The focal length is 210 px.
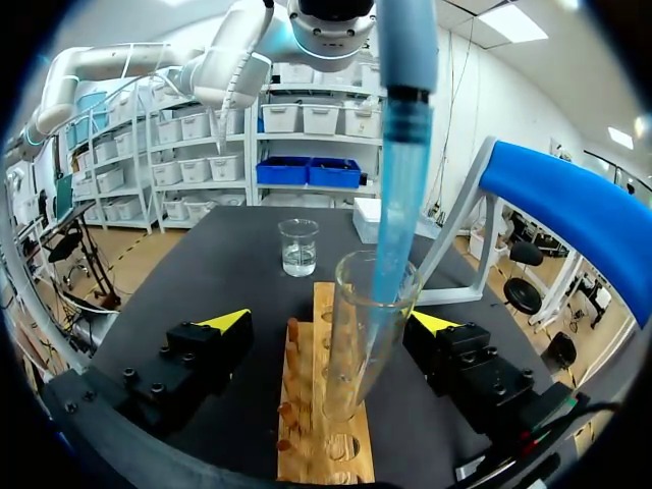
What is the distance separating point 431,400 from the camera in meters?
0.171

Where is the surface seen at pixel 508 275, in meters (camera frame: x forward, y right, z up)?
(1.618, 1.829, -0.383)

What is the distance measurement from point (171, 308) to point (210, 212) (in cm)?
39.1

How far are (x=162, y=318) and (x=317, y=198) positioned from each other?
1.913 meters

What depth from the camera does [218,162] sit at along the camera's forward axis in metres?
1.606

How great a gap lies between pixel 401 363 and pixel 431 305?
0.127 m

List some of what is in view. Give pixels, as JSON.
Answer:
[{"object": "wooden rack", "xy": [317, 448]}, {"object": "beaker", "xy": [297, 248]}, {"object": "clear test tube", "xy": [357, 347]}]

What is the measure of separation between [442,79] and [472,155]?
3.308ft

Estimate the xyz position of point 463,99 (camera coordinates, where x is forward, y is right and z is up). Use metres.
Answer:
(1.798, 1.579, 1.657)

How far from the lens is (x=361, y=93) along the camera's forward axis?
1.392m

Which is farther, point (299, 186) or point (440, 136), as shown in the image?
point (440, 136)

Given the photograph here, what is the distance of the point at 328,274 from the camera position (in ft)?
1.237

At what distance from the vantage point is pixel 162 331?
21.5cm

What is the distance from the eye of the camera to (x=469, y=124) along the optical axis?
76.66 inches

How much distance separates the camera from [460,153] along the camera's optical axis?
83.59 inches

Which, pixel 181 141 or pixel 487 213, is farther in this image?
pixel 181 141

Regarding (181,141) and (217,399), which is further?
(181,141)

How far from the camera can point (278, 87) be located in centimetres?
132.0
